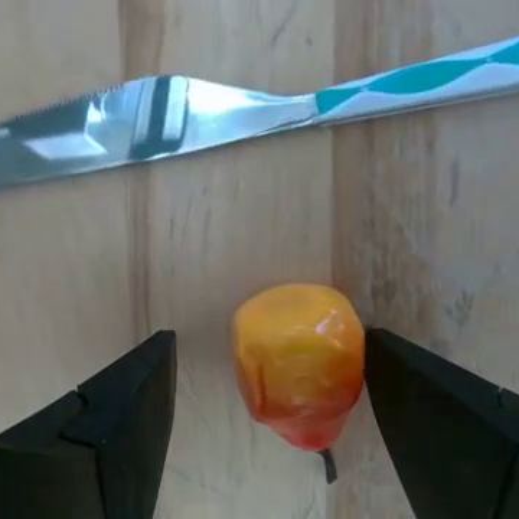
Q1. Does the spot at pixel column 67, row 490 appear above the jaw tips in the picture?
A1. no

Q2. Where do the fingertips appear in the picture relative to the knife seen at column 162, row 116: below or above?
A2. below

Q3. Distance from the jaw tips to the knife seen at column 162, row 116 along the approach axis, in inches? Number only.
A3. 0.4

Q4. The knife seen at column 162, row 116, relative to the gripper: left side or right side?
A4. left

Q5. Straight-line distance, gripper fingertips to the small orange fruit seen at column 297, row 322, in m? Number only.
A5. 0.020

